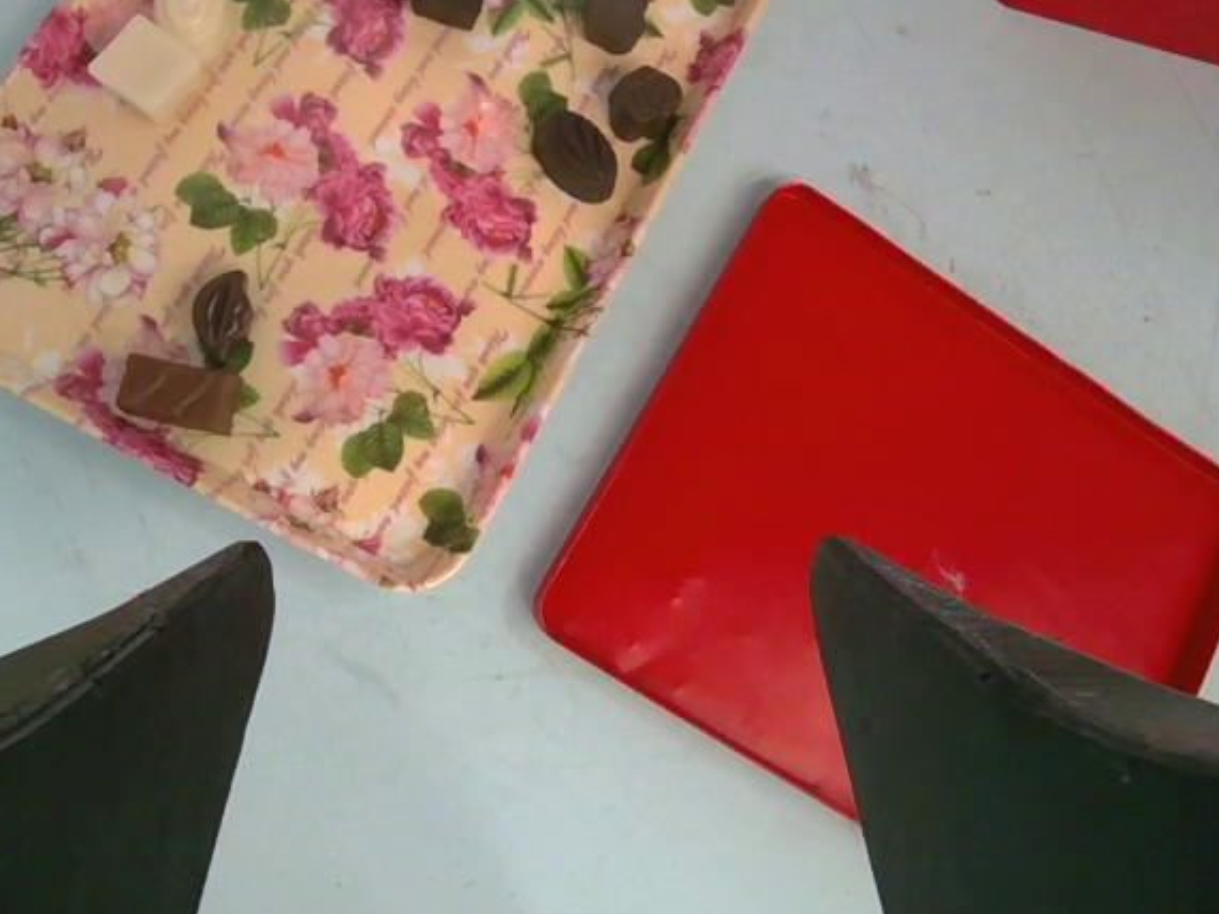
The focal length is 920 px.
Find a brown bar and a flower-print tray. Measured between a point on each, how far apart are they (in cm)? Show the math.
Brown bar: at (184, 396), depth: about 30.4 cm
Flower-print tray: at (336, 176), depth: about 33.1 cm
Gap across the image: about 9.2 cm
Depth gap = 33.1 - 30.4 = 2.7 cm
Total distance = sqrt(gap across the image^2 + depth gap^2) = sqrt(9.2^2 + 2.7^2) = 9.6 cm
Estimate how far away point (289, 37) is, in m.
0.335
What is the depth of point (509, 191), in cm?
34.3
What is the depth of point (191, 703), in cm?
11.4
